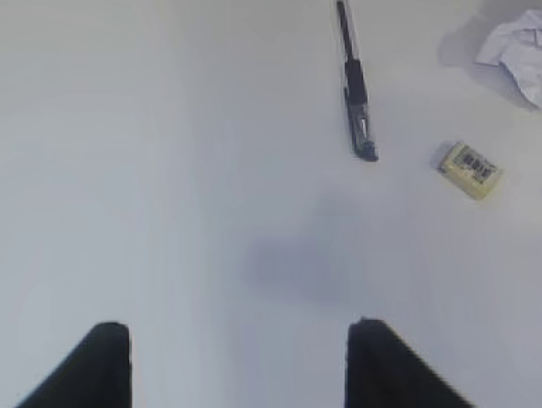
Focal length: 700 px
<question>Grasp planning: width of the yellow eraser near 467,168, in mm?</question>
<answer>About 33 millimeters.</answer>
